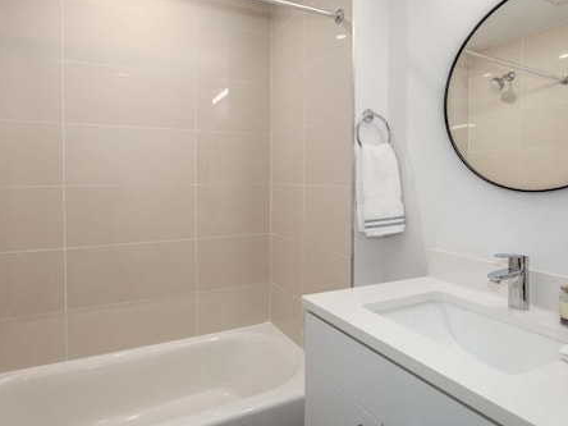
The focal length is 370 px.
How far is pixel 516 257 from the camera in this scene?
1.00 meters

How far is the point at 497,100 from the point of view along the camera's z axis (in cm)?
112

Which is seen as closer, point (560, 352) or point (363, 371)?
point (560, 352)

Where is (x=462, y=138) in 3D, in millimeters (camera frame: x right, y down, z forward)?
(611, -254, 1209)

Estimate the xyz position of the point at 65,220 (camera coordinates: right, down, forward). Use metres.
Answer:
(-1.03, 0.03, 1.80)

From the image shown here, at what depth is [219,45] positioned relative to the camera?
202 cm

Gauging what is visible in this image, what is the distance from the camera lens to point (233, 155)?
211cm

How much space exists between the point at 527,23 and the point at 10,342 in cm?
237

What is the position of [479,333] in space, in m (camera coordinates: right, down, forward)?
(0.56, 0.34, 1.04)

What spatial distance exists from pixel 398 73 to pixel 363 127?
26 centimetres

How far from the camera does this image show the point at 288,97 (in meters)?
1.97

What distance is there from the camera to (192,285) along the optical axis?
208 centimetres

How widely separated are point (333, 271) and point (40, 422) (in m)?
1.45

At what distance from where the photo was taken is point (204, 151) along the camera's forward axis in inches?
80.1

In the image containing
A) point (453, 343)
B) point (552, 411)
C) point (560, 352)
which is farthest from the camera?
point (453, 343)

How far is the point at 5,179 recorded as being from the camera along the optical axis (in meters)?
1.69

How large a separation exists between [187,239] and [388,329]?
55.6 inches

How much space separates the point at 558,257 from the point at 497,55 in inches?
25.1

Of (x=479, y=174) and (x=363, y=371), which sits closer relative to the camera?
(x=363, y=371)

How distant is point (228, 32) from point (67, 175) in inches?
44.3

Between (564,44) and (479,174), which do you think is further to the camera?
(479,174)

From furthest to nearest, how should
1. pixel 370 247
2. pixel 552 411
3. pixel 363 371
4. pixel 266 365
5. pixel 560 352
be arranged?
pixel 266 365, pixel 370 247, pixel 363 371, pixel 560 352, pixel 552 411

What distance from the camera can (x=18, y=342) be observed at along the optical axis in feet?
5.82
